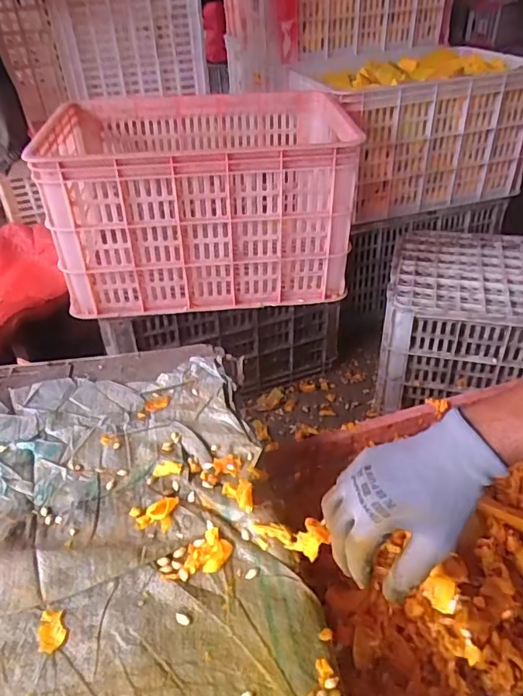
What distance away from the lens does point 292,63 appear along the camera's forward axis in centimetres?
147.4

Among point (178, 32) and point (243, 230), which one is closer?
point (243, 230)

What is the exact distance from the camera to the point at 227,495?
0.509 metres

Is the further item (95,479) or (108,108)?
(108,108)

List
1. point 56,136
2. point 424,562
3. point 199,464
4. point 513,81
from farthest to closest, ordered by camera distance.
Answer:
point 513,81
point 56,136
point 199,464
point 424,562

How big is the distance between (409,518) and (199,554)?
7.61 inches

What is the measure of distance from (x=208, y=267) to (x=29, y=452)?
43.7cm

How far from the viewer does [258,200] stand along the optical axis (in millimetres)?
828

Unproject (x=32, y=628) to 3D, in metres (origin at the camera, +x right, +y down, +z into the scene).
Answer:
(-0.191, 0.235, 0.436)

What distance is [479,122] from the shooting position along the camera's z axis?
48.83 inches

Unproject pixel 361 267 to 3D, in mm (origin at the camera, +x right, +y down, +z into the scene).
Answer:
(246, -200, 1284)

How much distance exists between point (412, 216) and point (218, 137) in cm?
49.6

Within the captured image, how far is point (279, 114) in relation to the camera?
3.716 ft

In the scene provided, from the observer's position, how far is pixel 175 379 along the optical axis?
66.0 cm

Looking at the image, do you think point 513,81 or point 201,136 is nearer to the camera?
point 201,136

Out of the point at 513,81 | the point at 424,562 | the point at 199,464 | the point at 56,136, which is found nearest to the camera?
the point at 424,562

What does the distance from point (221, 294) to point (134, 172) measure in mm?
257

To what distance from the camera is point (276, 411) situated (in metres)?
1.146

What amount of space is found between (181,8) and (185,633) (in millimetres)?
1225

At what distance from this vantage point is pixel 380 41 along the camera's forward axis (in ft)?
5.323

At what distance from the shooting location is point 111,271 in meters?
0.888

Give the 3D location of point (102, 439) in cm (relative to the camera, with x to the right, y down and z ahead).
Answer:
(-18.2, 10.5, 59.4)
